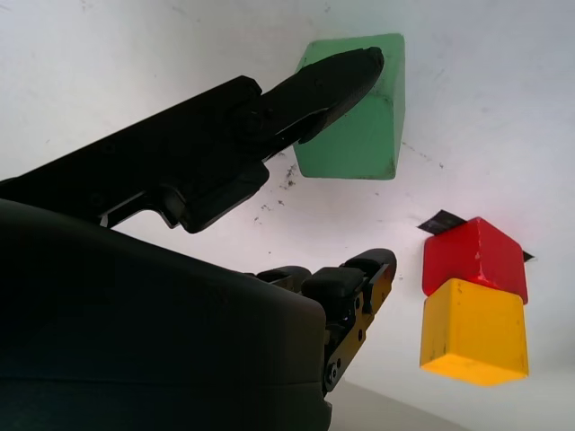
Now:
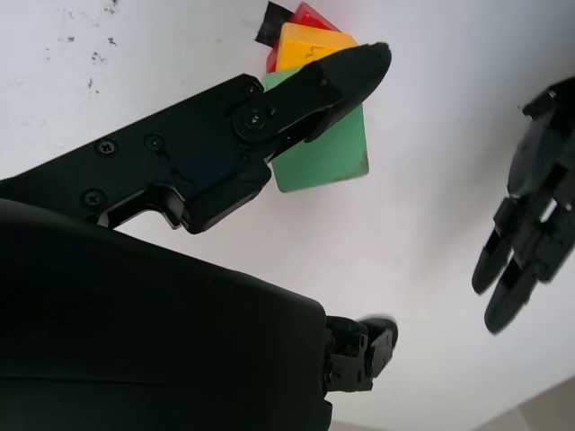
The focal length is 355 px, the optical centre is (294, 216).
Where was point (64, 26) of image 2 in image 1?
hidden
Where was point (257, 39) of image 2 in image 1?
[419, 226]
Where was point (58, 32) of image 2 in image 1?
hidden
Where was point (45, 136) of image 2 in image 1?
[213, 235]
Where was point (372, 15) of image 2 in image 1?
[556, 235]
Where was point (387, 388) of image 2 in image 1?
[461, 413]
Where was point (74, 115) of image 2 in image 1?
[238, 231]
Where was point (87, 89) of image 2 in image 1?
[253, 221]
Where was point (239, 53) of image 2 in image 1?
[398, 231]
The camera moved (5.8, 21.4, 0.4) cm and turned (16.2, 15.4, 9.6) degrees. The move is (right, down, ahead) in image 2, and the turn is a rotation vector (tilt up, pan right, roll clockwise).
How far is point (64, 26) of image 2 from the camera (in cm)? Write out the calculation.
In image 1: hidden, so can't triangulate
Depth ≈ 26.3 cm
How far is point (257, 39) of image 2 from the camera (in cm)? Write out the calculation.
In image 1: (419, 226)
Lens distortion: small
Without the rotation = (419, 226) rotated by (-16.2, -15.4, -9.6) degrees = (330, 313)
Disparity in y = 313 - 39 = 274 px
Pixels from centre = 313 - 216 = 97 px
Depth = (focal length × move down - pixels from centre × move ahead) / disparity = (355 × 21.4 - 97 × 0.4) / 274 = (7597 - 38.8) / 274 = 7558.2 / 274 = 27.6 cm
